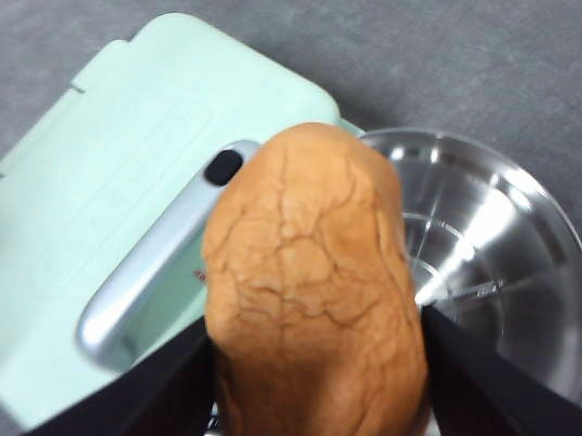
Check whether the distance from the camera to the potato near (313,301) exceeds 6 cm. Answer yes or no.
Yes
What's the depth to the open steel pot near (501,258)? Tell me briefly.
About 24.0 cm.
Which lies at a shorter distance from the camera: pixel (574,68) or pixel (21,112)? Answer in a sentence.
Pixel (574,68) is in front.
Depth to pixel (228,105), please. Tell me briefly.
About 31.2 cm.
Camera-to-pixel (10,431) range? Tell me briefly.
36.1 cm or so.
